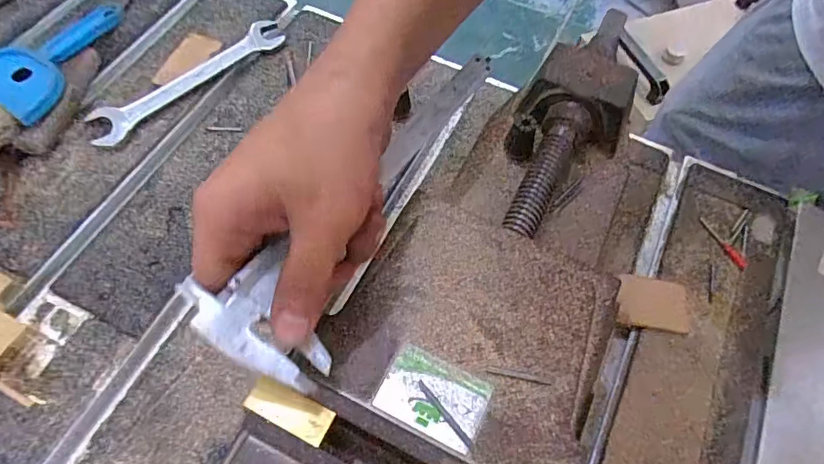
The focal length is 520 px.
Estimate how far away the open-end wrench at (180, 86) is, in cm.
47.5
